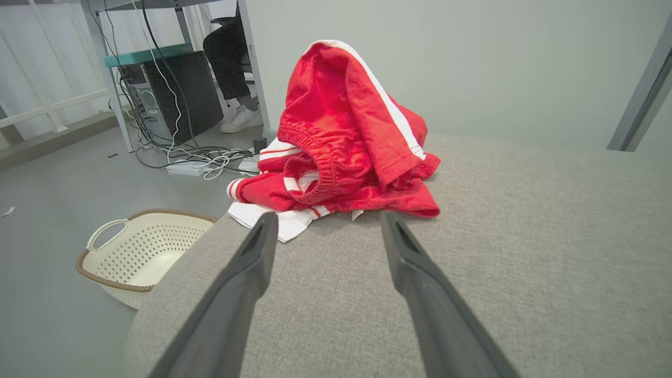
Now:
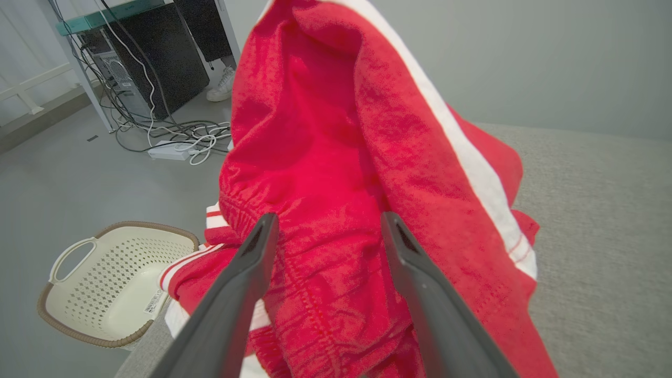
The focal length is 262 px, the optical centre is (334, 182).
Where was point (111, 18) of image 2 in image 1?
[158, 56]
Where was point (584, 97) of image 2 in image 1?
[512, 124]
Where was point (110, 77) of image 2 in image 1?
[140, 105]
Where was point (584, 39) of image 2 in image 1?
[505, 83]
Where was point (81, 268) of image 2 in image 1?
[114, 241]
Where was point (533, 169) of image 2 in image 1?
[452, 143]
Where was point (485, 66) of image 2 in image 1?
[441, 101]
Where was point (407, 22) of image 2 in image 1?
[386, 71]
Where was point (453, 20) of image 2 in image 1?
[417, 70]
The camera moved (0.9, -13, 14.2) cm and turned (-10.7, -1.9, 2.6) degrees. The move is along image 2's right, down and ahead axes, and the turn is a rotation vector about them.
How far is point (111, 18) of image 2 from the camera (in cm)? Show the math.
Match in image 1: (158, 56)
Lens distortion: too large to triangulate
Depth ≈ 80.4 cm
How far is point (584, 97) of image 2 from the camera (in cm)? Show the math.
Match in image 1: (512, 124)
Lens distortion: too large to triangulate
Depth ≈ 44.3 cm
